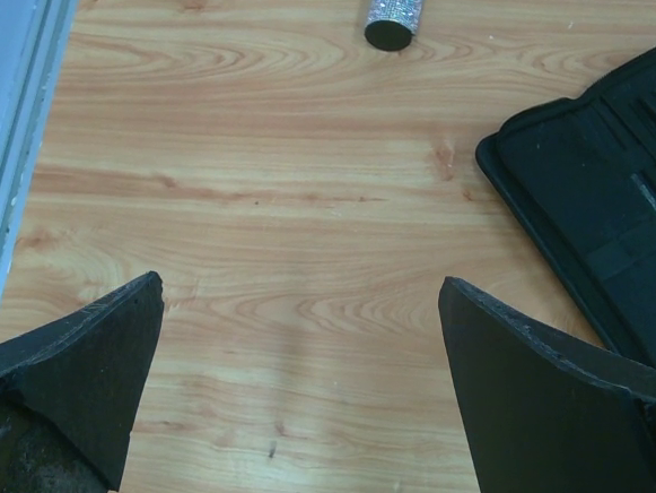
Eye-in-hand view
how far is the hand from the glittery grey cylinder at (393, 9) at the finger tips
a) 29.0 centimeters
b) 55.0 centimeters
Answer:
a
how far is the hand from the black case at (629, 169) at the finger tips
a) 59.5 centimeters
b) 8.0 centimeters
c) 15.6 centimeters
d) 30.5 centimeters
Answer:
d
